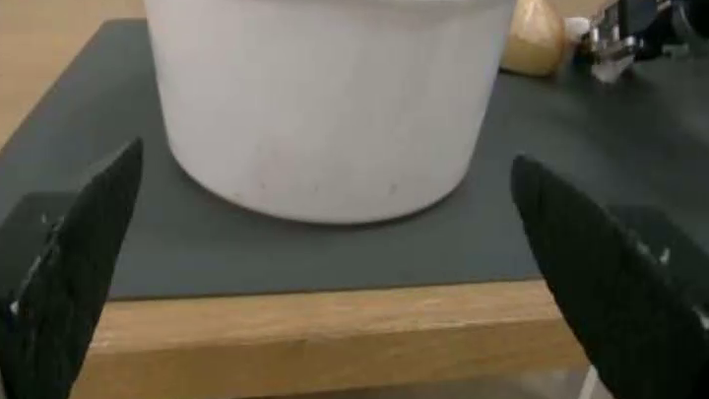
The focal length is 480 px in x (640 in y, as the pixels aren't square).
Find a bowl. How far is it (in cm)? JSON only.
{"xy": [329, 60], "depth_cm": 19.7}
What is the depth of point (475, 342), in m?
0.205
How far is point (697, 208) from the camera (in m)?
0.267
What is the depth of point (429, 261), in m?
0.226
